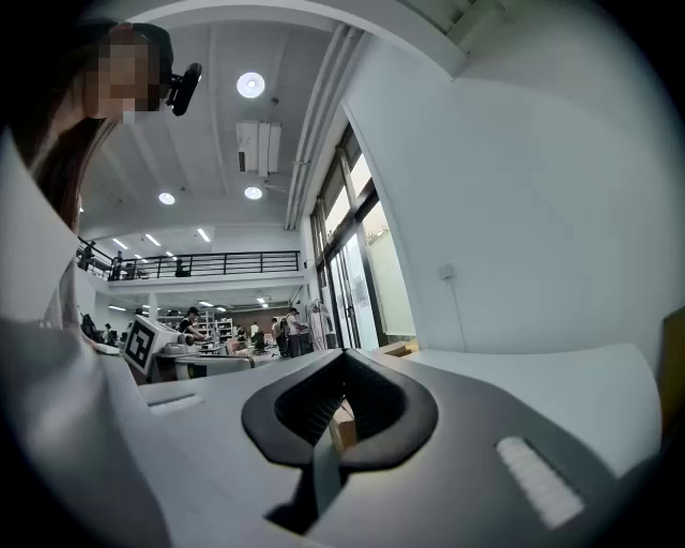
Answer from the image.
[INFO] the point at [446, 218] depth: 35.4 inches
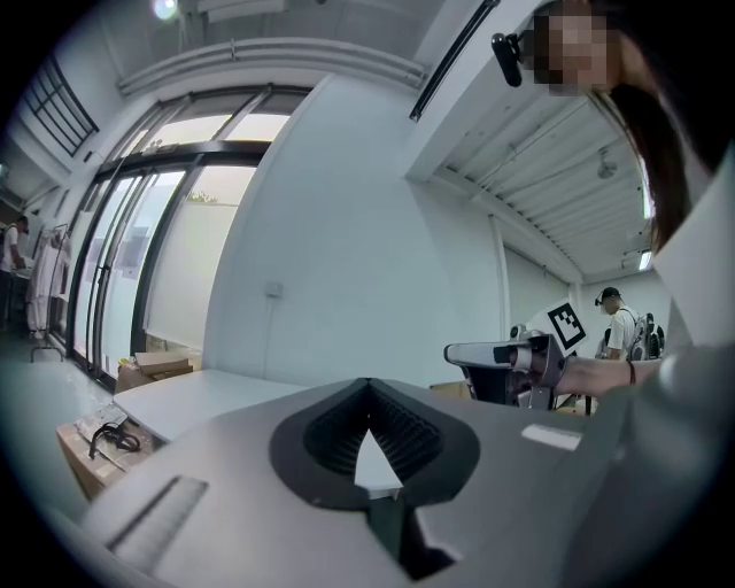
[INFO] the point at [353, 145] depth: 51.8 inches
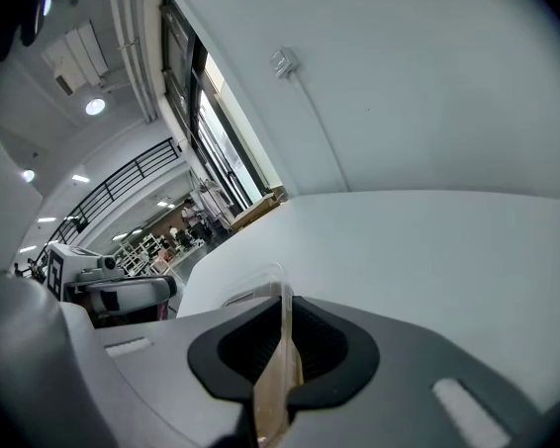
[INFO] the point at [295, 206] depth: 25.4 inches
